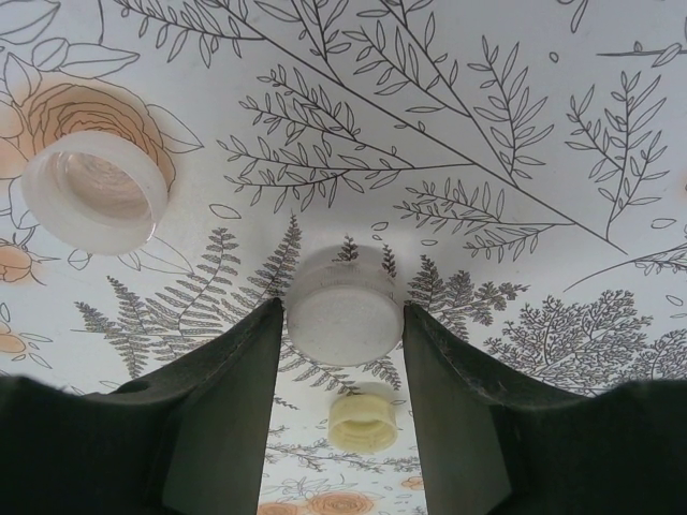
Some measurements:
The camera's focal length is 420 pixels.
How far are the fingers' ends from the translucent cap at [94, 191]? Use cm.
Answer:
8.5 centimeters
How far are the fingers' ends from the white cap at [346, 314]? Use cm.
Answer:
1.3 centimeters
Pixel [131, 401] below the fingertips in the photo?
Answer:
yes
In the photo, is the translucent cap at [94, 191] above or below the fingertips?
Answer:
above
